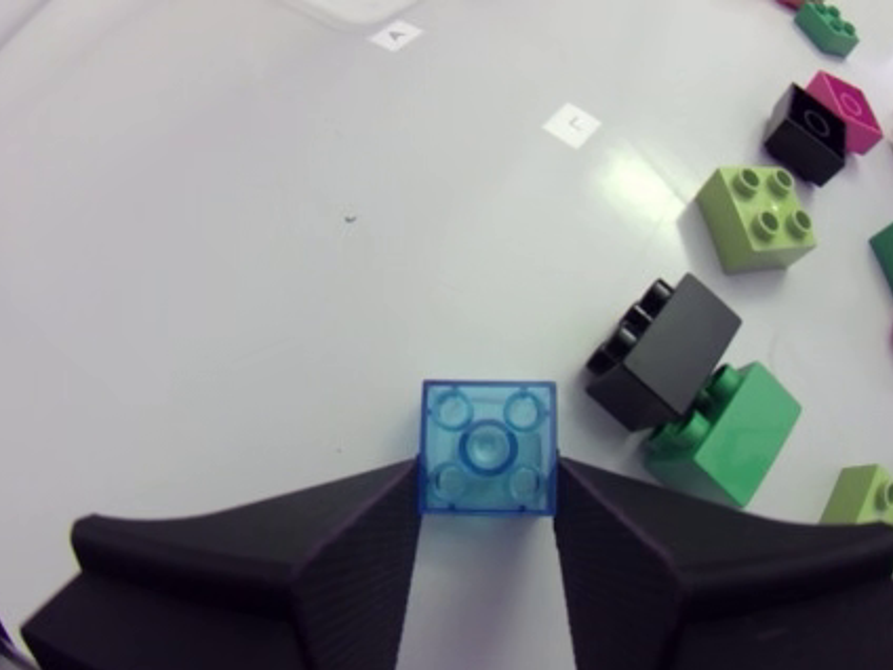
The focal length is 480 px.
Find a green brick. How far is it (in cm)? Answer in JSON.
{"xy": [761, 224], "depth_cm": 12.5}
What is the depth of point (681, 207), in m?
0.151
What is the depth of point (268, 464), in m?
0.120
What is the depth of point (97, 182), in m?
0.141
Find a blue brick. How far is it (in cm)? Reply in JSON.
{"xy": [489, 420], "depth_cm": 10.7}
